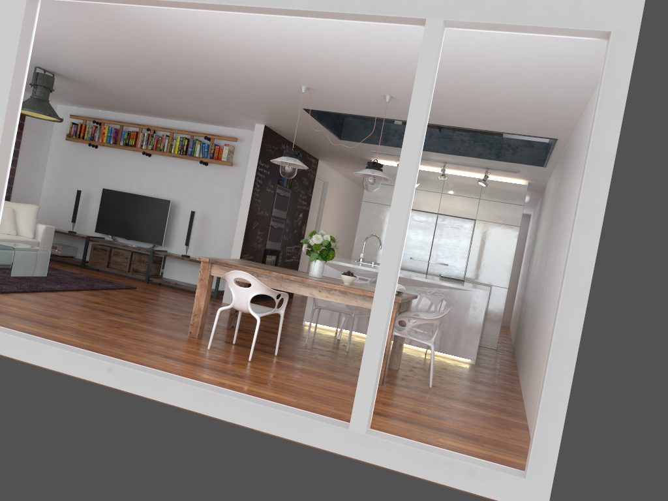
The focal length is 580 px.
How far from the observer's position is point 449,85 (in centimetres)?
469

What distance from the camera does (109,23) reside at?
4.72 meters

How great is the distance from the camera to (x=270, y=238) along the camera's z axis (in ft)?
28.9

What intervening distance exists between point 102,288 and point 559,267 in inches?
210

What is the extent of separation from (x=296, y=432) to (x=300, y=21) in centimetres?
266

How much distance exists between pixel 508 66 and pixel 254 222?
4845 mm

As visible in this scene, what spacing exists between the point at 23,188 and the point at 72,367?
6.86 metres

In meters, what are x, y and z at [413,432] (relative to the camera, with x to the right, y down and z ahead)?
(0.50, 1.14, 3.64)

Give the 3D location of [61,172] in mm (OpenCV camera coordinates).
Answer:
(-4466, -1278, 9486)

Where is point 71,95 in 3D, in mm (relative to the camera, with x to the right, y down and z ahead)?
(-3846, -2269, 8473)

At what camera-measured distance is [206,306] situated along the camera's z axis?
5.31 metres

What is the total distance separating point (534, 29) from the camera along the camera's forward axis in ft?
9.10

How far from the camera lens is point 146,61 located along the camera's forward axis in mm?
5731

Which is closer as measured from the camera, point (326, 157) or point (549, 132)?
point (549, 132)

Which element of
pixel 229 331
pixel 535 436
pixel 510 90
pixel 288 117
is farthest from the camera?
pixel 288 117

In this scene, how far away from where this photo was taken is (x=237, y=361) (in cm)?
466

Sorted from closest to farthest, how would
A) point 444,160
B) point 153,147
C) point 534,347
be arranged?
point 534,347
point 444,160
point 153,147

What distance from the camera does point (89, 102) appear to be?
8.80 meters

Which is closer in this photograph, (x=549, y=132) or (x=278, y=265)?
(x=549, y=132)

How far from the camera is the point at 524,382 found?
18.2 feet

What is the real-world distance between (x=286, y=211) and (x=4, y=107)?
5783mm

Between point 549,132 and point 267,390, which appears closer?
point 267,390

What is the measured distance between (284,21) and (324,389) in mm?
2629
